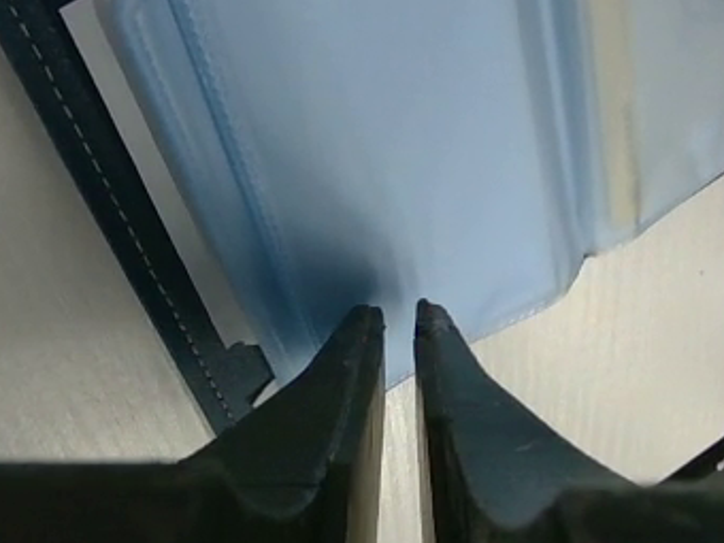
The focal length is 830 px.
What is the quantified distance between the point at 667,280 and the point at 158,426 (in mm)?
133

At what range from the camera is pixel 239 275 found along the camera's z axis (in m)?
0.128

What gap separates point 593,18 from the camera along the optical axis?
142 mm

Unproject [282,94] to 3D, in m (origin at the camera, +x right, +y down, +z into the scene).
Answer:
(-0.011, -0.025, 0.115)

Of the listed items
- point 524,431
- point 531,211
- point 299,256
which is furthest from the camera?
point 531,211

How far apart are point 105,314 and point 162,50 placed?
0.148 feet

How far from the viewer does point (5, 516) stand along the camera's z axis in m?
0.034

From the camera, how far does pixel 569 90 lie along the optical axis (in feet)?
0.482

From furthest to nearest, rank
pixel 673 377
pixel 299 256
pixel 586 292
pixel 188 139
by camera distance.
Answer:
1. pixel 673 377
2. pixel 586 292
3. pixel 299 256
4. pixel 188 139

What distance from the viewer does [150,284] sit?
0.126 m

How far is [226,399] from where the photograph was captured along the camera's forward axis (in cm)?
14.4

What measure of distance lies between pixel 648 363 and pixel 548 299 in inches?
2.79

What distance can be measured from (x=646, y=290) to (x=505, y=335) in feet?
0.151

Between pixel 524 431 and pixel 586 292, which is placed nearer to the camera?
pixel 524 431

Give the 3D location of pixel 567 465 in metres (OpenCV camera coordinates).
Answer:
(0.020, 0.019, 0.080)

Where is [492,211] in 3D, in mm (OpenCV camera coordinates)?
(24, -11, 150)

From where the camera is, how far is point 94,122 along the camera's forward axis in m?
0.108

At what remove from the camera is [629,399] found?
0.758ft

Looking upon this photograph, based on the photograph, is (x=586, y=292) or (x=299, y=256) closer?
(x=299, y=256)

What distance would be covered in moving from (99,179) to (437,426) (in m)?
0.057

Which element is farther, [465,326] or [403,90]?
[465,326]

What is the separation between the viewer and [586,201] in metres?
0.166
